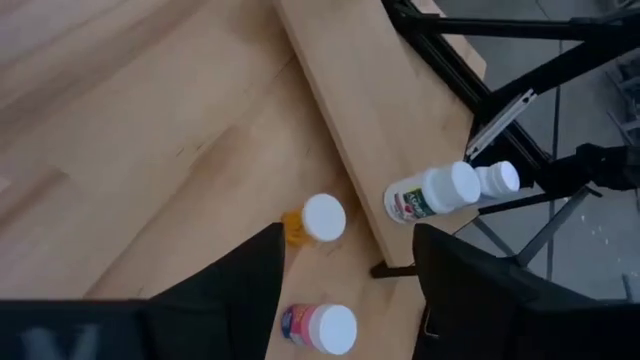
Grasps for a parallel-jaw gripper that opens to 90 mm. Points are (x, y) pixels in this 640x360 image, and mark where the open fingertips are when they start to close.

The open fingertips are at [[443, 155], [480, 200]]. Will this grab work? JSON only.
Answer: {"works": false, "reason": "misses"}

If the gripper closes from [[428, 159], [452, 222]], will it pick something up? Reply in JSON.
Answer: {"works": true}

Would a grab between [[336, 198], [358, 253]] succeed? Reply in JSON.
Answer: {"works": false, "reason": "misses"}

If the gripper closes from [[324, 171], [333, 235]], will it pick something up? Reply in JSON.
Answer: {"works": false, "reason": "slips"}

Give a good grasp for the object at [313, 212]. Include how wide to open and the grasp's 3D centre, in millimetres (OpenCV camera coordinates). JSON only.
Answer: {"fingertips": [[299, 192], [321, 253]], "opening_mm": 66, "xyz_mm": [-12, 40, 330]}

